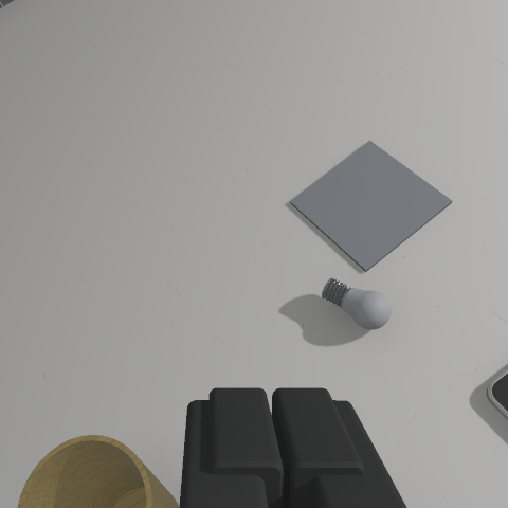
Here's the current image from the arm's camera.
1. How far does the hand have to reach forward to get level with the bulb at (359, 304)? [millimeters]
Approximately 289 mm.
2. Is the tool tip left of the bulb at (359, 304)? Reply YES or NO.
YES.
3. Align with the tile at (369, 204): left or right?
Right.
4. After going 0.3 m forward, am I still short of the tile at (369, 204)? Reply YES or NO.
YES.
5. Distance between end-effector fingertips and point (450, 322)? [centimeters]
Approximately 33.9 cm.
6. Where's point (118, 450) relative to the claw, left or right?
Left.
